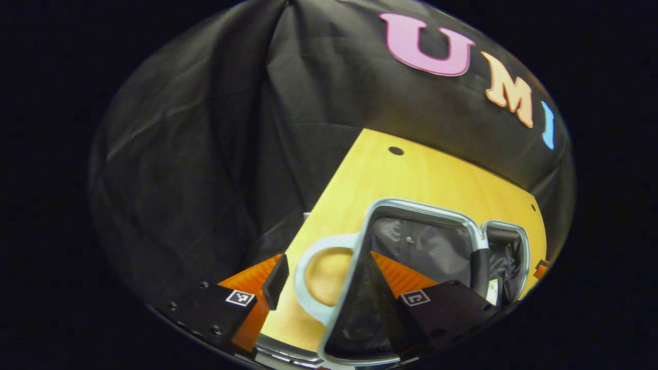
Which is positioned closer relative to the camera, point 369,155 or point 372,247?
point 372,247

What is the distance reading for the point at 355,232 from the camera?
0.846 feet

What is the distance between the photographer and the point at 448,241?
20.0cm

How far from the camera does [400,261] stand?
0.621 feet

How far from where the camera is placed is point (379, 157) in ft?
1.478

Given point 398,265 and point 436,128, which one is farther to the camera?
point 436,128

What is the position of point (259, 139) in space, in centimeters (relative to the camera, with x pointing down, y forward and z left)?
(-20.3, 54.3, 25.3)

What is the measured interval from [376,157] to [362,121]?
218mm

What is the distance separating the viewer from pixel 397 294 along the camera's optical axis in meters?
0.069

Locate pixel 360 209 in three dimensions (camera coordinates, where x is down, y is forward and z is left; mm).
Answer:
(46, 296, -58)

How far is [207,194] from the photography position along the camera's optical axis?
0.369m

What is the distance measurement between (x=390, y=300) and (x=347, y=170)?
1.132 feet

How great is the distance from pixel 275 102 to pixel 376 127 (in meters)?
0.395

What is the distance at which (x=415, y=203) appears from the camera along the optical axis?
0.750 ft

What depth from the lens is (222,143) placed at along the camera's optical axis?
1.263 ft

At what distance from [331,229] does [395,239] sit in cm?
10.3

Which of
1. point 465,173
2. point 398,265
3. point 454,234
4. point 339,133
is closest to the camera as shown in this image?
point 398,265

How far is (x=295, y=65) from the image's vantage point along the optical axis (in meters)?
0.417

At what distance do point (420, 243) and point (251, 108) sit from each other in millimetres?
608

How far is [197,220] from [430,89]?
2.723ft

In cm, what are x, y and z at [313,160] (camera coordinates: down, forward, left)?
(-14.1, 72.9, 6.7)

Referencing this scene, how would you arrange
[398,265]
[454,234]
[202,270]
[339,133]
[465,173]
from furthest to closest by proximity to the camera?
[339,133], [465,173], [202,270], [454,234], [398,265]
